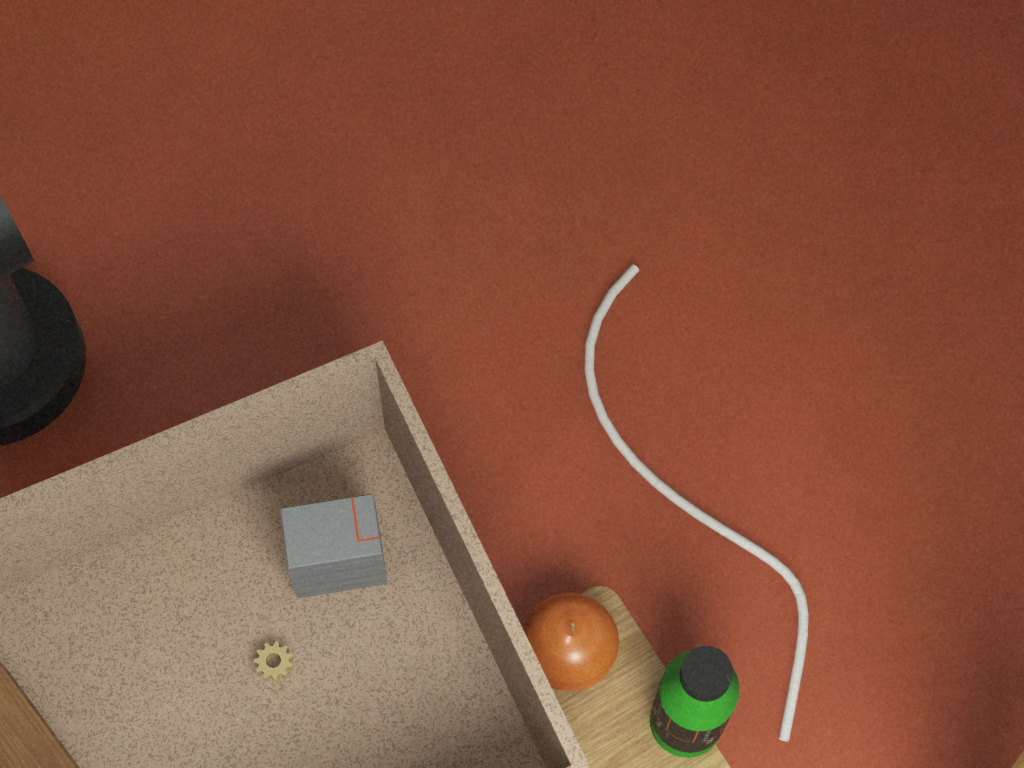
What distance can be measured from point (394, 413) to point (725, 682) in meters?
0.273

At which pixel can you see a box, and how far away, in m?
(333, 546), 1.131 m

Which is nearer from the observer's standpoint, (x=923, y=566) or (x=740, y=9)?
(x=923, y=566)

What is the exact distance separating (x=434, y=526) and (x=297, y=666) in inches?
5.00

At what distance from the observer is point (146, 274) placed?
50.59 inches

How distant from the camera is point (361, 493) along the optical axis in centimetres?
121.3

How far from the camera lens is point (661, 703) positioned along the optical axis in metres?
1.085

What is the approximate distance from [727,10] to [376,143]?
0.293 metres

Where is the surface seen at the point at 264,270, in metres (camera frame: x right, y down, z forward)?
(-0.177, -0.081, 1.287)

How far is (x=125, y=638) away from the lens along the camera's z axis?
117.1 centimetres

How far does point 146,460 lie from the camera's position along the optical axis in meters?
1.108

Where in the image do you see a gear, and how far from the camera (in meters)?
(278, 669), 1.154 meters

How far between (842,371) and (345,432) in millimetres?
350

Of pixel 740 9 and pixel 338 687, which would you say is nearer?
pixel 338 687

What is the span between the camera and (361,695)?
1.157m

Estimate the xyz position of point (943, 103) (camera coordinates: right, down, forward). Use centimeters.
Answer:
(32.5, -21.1, 135.1)

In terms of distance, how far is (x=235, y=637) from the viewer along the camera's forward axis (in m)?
1.172

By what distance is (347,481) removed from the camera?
3.992ft

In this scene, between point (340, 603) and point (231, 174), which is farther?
point (231, 174)
